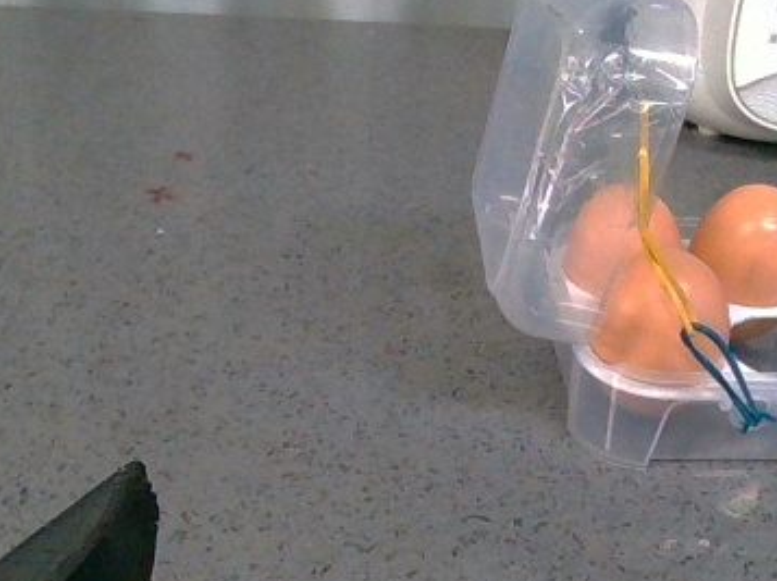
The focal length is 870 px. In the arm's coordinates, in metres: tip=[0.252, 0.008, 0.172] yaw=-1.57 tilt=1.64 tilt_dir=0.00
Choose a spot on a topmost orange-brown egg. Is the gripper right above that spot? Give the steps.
Topmost orange-brown egg: pixel (754, 233)
Going straight down, the gripper lands: below the image
Error right in the image ≈ 0.100 m
Error up in the image ≈ 0.188 m
Image right, in the arm's axes = (cos(yaw), sin(yaw)) = (cos(-1.57), sin(-1.57)) = (0.001, -1.000)
Image up, in the arm's axes = (-sin(yaw), cos(yaw)) = (1.000, 0.001)
Move = error right · image right + error up · image up = 0.100 · (0.001, -1.000) + 0.188 · (1.000, 0.001) = (0.188, -0.100) m
Target = tip + move = (0.252, 0.008) + (0.188, -0.100) = (0.440, -0.092) m
Length of the move = √(0.188² + (-0.100)²) = 0.213 m
Lined up (within 0.02 m)? 0.213 ≥ 0.02, so no
